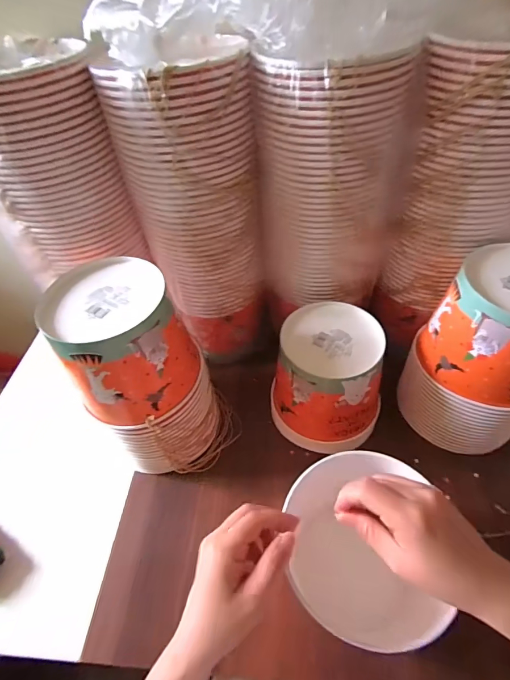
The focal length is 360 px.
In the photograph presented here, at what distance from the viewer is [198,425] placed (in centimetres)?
50.1

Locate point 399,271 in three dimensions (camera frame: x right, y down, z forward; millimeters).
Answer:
(204, -97, 511)

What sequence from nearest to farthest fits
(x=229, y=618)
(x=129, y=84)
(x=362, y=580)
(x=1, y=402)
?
1. (x=229, y=618)
2. (x=129, y=84)
3. (x=362, y=580)
4. (x=1, y=402)

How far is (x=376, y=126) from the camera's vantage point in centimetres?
35.8

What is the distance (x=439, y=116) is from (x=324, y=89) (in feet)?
0.423

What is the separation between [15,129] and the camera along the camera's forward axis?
0.360m

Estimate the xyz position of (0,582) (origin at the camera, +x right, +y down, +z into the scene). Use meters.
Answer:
(-0.315, 0.301, 0.449)

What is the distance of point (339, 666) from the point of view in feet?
1.469

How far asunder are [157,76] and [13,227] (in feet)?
0.844

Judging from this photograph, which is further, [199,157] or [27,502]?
[27,502]

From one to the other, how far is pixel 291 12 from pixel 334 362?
1.138 ft

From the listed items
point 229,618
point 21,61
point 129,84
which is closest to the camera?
point 229,618

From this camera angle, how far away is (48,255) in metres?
0.482

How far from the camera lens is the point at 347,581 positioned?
17.29 inches

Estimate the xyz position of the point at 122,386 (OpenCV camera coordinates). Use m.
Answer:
(-0.140, 0.050, 0.383)

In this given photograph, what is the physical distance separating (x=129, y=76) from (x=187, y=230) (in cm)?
15.9

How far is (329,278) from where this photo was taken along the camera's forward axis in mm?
490

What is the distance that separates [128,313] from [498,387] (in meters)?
0.420

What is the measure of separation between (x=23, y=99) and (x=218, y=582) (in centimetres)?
46.6

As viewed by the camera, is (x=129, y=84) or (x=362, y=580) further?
(x=362, y=580)

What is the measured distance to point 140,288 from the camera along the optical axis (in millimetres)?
400

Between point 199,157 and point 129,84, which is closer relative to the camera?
point 129,84

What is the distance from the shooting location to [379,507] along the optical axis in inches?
10.08
